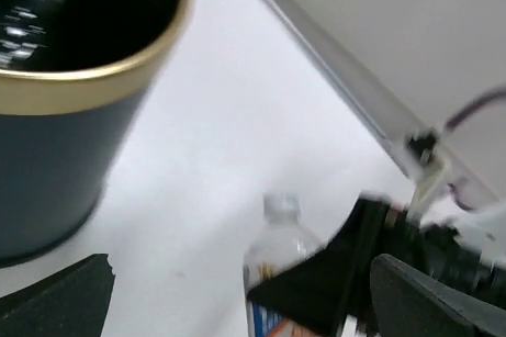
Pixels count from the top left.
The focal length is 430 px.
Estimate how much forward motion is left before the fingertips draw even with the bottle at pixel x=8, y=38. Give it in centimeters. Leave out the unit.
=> 23.1
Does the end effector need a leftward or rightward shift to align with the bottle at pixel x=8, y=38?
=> left
